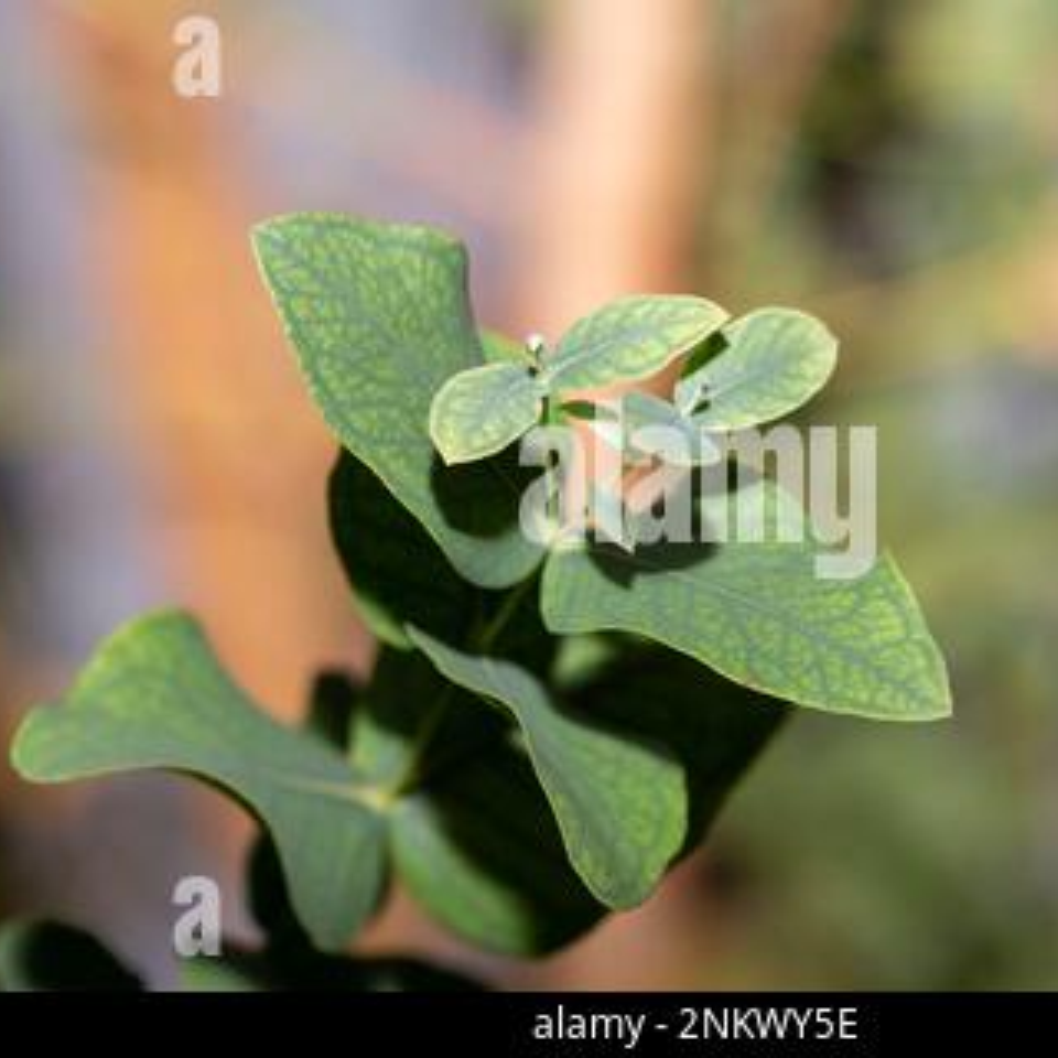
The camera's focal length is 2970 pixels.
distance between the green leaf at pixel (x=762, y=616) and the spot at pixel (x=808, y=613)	0.005 m
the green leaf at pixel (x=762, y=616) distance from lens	0.290 m
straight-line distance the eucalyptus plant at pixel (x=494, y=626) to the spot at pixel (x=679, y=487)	0.025 m
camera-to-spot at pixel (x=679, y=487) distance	0.313 m
